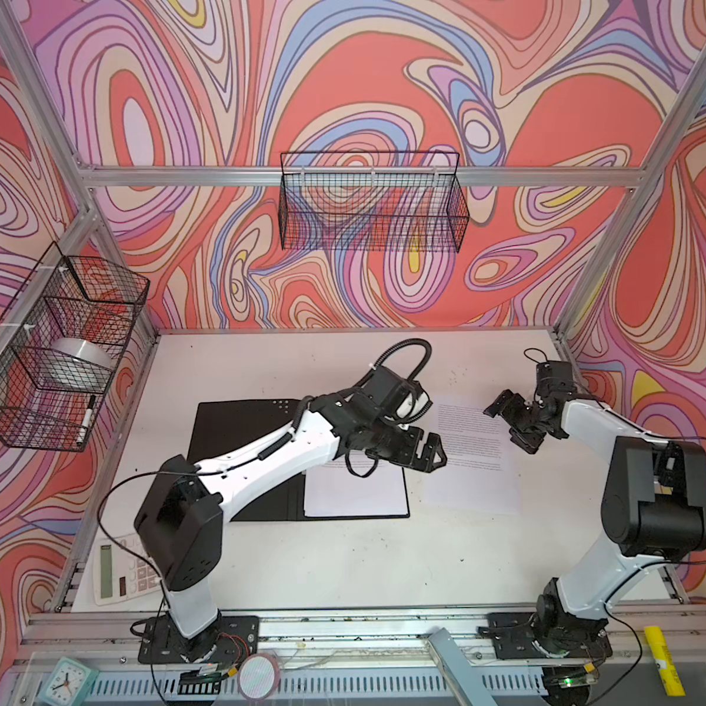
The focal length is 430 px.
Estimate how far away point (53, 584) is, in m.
0.835
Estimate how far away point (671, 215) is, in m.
0.872
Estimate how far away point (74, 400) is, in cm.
77.0
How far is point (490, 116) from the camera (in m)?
0.864
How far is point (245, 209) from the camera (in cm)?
100.3
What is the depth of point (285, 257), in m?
1.107
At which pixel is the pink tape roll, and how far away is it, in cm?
(255, 669), 67.4 cm
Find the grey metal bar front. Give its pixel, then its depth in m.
(445, 646), 0.712 m
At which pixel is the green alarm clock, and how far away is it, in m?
(75, 679), 0.690 m
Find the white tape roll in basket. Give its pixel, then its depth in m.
(85, 350), 0.739 m
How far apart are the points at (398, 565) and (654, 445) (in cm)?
49.6
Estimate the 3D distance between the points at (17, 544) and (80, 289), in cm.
49.1
